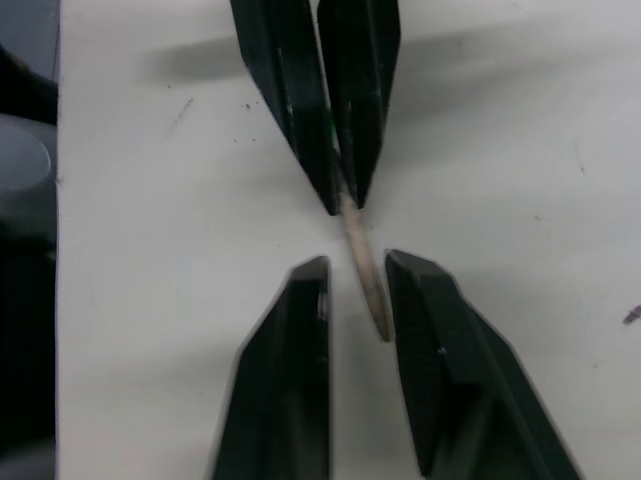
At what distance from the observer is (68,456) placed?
0.356ft

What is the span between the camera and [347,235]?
4.59 inches

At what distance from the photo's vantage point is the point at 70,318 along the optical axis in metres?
0.12

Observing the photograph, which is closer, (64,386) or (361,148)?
(361,148)

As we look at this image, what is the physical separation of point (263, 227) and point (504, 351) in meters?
0.08

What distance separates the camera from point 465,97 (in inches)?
5.15

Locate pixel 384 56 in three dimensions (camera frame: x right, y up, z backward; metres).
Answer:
(0.014, 0.039, -0.084)

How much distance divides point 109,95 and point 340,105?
99 millimetres

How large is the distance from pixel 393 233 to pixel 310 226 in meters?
0.03

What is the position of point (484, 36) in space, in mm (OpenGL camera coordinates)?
(59, 72, -138)

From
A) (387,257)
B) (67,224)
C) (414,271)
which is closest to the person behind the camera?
(414,271)

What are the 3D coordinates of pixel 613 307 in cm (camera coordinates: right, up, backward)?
(8.5, -2.1, -11.1)

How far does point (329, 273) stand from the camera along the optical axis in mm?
94

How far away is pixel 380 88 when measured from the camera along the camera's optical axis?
8.6cm

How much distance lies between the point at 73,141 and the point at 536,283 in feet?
0.53

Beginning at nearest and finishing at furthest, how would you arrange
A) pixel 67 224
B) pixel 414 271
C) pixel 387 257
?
1. pixel 414 271
2. pixel 387 257
3. pixel 67 224

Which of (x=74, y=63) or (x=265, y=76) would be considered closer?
(x=265, y=76)

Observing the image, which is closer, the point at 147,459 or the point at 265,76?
the point at 265,76

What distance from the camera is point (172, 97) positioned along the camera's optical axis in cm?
13.9

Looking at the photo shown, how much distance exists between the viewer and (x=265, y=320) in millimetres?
74

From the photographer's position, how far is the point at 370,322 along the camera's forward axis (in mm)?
105

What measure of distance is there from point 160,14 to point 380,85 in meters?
0.11
